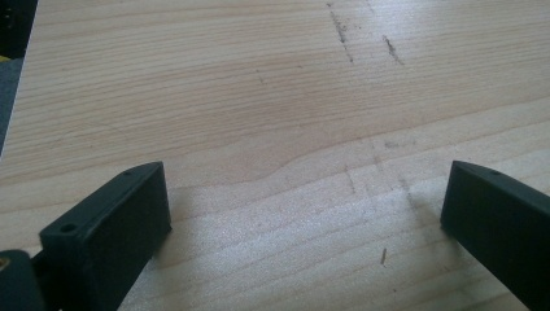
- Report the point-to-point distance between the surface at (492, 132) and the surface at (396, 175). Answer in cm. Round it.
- Measured in 3D, the distance from the surface at (492, 132) to the surface at (396, 175) is 5 centimeters.
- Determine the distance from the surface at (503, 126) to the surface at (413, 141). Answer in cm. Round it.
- The straight-line distance between the surface at (503, 126) and the surface at (413, 141) is 4 centimeters.
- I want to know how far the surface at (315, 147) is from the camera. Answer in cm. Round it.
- Looking through the camera, the surface at (315, 147) is about 11 centimeters away.
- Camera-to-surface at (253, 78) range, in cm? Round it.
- In this image, the depth of the surface at (253, 78) is roughly 13 centimeters.
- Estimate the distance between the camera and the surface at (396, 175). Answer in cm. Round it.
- From where the picture was taken, the surface at (396, 175) is about 11 centimeters away.
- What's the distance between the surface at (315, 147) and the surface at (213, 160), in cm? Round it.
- The 3D distance between the surface at (315, 147) and the surface at (213, 160) comes to 4 centimeters.
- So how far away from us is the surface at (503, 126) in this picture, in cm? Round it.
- In camera coordinates, the surface at (503, 126) has a depth of 11 centimeters.
